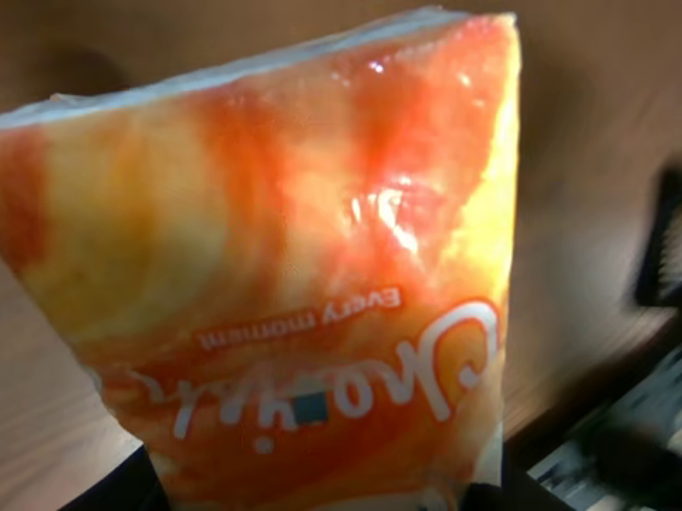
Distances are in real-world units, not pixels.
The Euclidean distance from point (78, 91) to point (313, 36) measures 16.6 cm.
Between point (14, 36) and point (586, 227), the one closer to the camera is point (14, 36).
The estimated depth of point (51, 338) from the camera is 28.3 cm.
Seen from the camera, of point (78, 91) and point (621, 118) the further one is point (621, 118).
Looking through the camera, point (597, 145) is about 43.5 cm away.
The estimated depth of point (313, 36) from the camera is 33.6 cm.
